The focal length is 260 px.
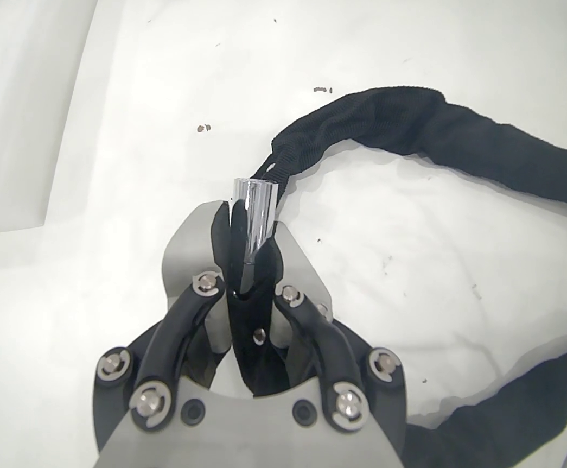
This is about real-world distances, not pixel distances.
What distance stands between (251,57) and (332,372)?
201 millimetres

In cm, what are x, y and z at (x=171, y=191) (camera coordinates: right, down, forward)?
(-6.9, -2.6, 15.4)

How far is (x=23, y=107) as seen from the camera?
0.145 metres

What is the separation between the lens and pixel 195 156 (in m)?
0.160

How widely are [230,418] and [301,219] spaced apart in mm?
102

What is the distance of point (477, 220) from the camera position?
5.45 inches

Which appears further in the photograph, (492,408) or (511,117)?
(511,117)

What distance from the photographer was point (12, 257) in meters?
0.148

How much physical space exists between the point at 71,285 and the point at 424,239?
0.656 feet

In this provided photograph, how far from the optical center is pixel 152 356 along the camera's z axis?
6.4 cm

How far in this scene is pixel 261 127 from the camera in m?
0.163

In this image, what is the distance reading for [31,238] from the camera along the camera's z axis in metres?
0.152

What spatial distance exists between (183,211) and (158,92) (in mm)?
101

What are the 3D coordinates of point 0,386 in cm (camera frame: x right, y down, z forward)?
(-16.6, 9.1, 12.5)

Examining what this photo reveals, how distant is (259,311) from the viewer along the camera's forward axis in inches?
4.25

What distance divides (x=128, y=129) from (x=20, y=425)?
194 millimetres

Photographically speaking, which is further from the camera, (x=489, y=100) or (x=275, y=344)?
(x=489, y=100)

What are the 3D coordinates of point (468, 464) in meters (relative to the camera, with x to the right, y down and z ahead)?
(0.067, 0.083, 0.093)

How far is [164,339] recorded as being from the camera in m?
0.067

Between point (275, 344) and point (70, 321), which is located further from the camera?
point (70, 321)

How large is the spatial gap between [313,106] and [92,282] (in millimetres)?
173
